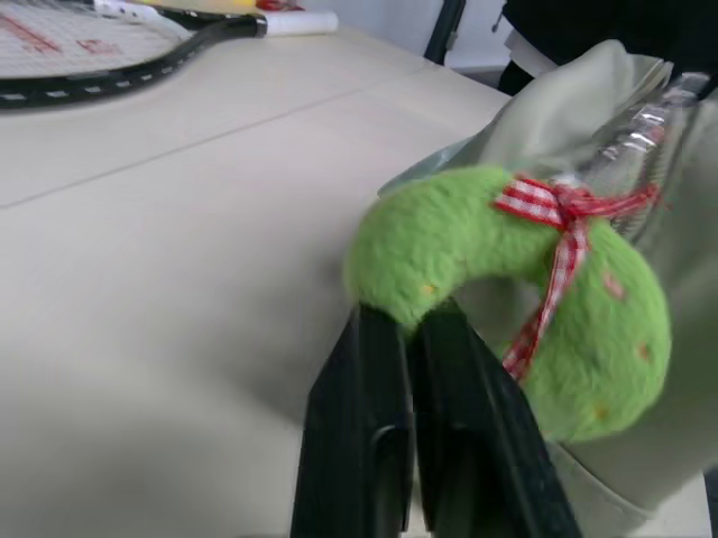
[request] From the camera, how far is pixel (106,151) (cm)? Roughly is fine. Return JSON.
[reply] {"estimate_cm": 29}
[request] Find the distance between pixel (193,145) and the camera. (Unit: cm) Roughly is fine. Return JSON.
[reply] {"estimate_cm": 33}
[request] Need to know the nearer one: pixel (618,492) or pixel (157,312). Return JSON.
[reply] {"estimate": "pixel (618,492)"}
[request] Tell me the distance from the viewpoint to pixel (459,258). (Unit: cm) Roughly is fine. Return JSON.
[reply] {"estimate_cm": 8}
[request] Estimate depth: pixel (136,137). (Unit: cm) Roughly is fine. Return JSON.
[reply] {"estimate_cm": 32}
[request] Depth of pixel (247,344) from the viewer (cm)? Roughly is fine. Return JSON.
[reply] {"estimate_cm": 21}
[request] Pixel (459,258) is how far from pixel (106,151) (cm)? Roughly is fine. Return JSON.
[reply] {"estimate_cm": 30}
